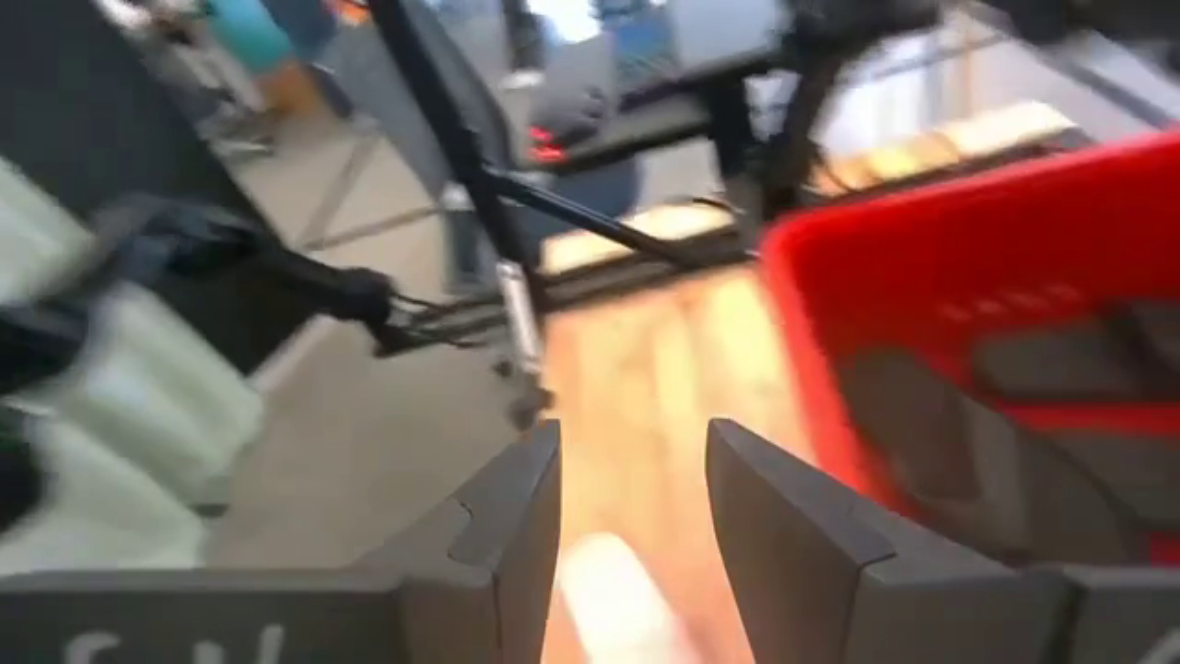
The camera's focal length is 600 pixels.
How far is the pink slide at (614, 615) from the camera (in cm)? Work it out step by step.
True size ≈ 7.9 cm
Edge pixels: (577, 635), (658, 592)
Apparent size = √((658 − 577)² + (635 − 592)²) = 92 px
Distance = focal length × true size ÷ apparent size = 600 × 7.9 ÷ 92 = 51.5 cm
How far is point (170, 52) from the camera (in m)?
4.692
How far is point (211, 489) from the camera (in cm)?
208.8
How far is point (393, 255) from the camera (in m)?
2.967
